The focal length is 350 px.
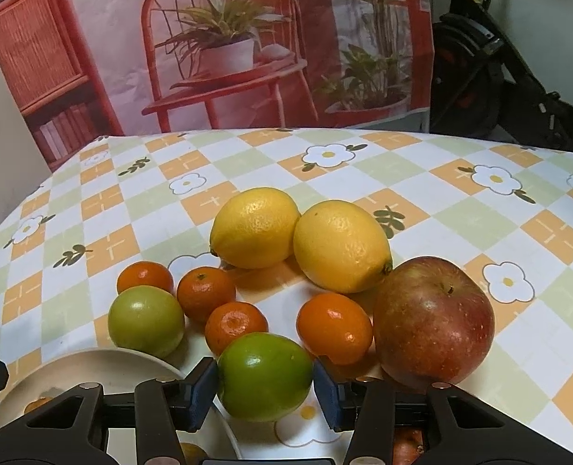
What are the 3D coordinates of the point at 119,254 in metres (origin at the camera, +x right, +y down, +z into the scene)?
(-0.153, 0.017, 0.296)

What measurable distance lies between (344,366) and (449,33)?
1.282m

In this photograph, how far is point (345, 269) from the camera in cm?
19.8

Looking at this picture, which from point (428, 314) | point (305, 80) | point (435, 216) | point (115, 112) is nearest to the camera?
point (428, 314)

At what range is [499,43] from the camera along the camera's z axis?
861 mm

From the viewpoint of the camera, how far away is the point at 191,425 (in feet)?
0.284

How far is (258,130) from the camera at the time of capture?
1.524 feet

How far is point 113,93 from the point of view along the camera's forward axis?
0.722 metres

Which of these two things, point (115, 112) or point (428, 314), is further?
point (115, 112)

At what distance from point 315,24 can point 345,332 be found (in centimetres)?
94.2

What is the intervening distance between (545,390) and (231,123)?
0.915m

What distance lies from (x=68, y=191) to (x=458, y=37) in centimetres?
124.8

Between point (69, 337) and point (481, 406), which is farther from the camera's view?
point (69, 337)

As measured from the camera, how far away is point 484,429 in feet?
0.193

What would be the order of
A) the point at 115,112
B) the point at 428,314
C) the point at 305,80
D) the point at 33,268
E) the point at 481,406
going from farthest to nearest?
the point at 305,80, the point at 115,112, the point at 33,268, the point at 428,314, the point at 481,406

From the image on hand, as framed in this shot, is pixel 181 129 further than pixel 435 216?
Yes

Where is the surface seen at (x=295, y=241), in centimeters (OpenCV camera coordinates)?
(0.6, 0.6, 22.1)

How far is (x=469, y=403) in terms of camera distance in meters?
0.072

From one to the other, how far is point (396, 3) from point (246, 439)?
46.77 inches

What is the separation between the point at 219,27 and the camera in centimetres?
75.7

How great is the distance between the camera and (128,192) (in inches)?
15.16

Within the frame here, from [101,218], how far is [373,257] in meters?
0.302

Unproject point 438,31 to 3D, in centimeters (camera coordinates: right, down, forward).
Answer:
(56.1, -76.0, 104.7)
